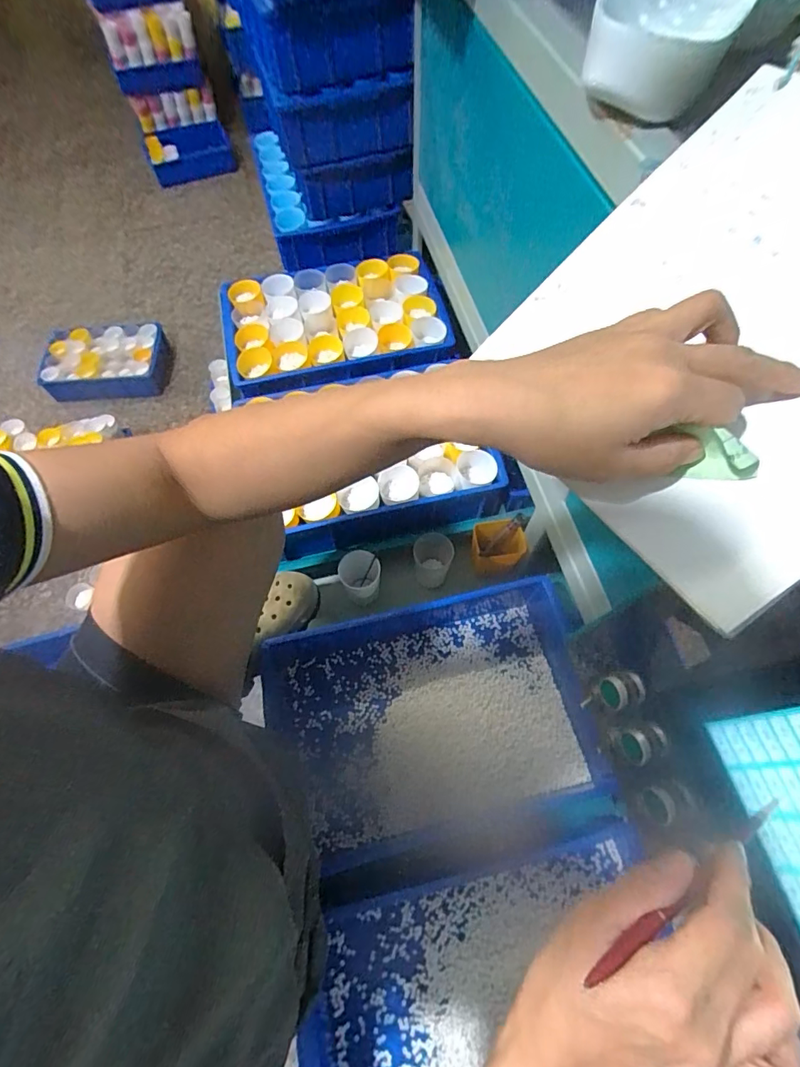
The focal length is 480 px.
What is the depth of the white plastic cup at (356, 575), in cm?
75.7
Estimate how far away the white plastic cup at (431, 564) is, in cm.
82.6
